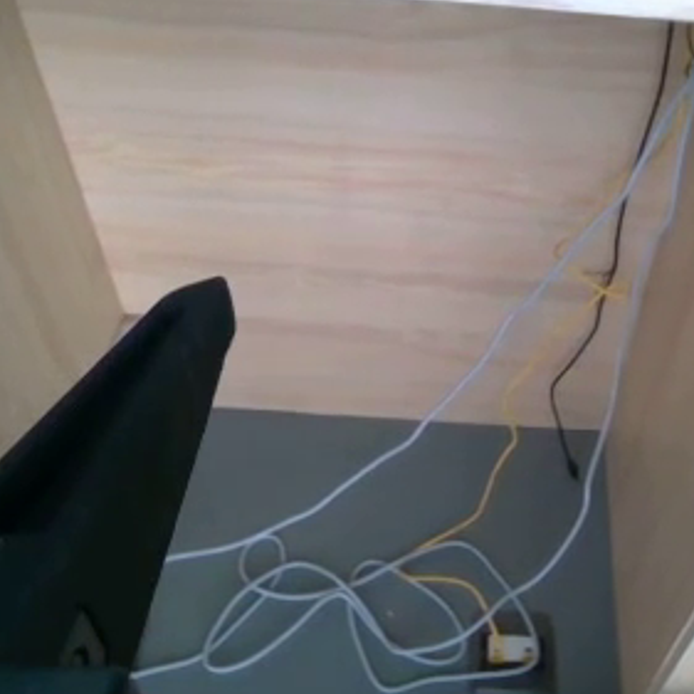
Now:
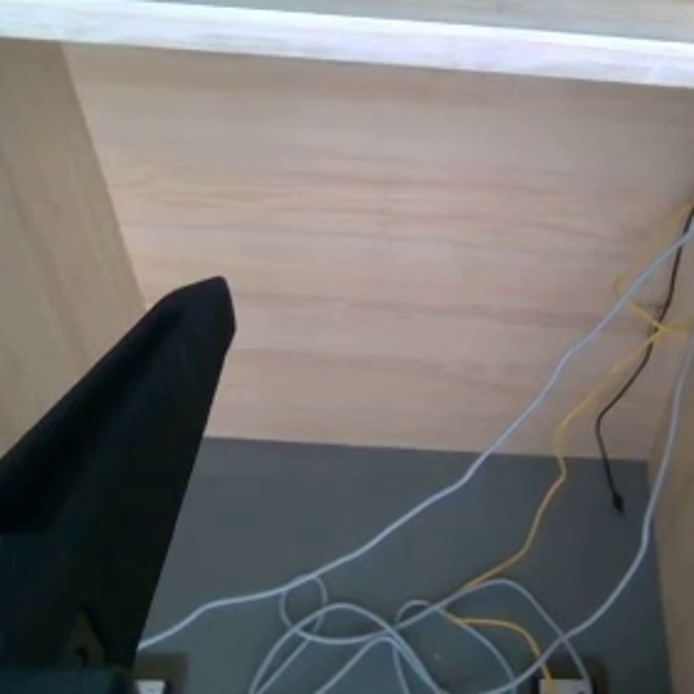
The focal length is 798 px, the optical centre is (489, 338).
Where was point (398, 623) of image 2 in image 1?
[353, 581]
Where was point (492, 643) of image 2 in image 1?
[443, 600]
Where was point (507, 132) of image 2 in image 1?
[443, 96]
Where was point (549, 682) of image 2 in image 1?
[497, 638]
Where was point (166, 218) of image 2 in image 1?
[125, 181]
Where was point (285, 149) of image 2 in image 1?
[233, 112]
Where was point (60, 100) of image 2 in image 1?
[17, 61]
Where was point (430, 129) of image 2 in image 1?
[370, 93]
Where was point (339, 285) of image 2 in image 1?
[293, 249]
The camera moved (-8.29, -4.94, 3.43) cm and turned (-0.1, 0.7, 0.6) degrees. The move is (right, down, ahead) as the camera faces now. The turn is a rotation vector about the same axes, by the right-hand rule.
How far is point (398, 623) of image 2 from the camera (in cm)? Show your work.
Same point in image 1: (353, 581)
Lens distortion: small
Without the rotation = (353, 581) rotated by (0.1, -0.7, -0.6) degrees = (346, 581)
Shift in x = 346 - 398 = -52 px
Pixels from centre = 346 - 489 = -143 px
Depth = (focal length × move right - pixels from centre × move ahead) / shift = (798 × (-8.29) - (-143) × 3.43) / (-52) = (-6615.42 - (-490.49)) / (-52) = -6124.93 / (-52) = 117.8 cm
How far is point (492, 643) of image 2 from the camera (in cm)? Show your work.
Same point in image 1: (443, 600)
Lens distortion: small
Without the rotation = (443, 600) rotated by (0.1, -0.7, -0.6) degrees = (436, 599)
Shift in x = 436 - 492 = -56 px
Pixels from centre = 436 - 489 = -53 px
Depth = (focal length × move right - pixels from centre × move ahead) / shift = (798 × (-8.29) - (-53) × 3.43) / (-56) = (-6615.42 - (-181.79)) / (-56) = -6433.63 / (-56) = 114.9 cm
